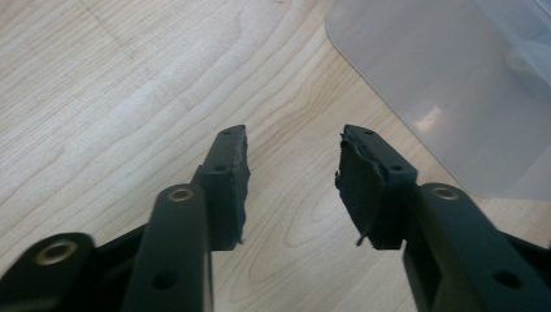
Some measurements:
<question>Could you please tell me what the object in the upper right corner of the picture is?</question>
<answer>A translucent plastic container</answer>
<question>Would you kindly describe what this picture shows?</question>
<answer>Two dark gripper fingers are open above a light wood-grain surface, with a translucent plastic container at the upper right.</answer>
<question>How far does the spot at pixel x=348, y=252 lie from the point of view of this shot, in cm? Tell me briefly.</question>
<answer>Approximately 17.4 centimetres.</answer>
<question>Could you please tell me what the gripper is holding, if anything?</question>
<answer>Nothing, it is empty</answer>
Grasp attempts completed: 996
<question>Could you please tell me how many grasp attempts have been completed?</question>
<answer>996 grasp attempts have been completed.</answer>
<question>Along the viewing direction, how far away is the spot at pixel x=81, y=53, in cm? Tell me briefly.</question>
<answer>Roughly 17.0 centimetres.</answer>
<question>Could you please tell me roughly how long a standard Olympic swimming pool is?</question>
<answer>A standard Olympic swimming pool is 50 metres long.</answer>
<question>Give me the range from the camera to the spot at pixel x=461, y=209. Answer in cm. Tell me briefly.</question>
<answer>About 6.7 centimetres.</answer>
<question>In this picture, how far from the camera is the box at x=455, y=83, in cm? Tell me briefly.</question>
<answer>19.6 centimetres.</answer>
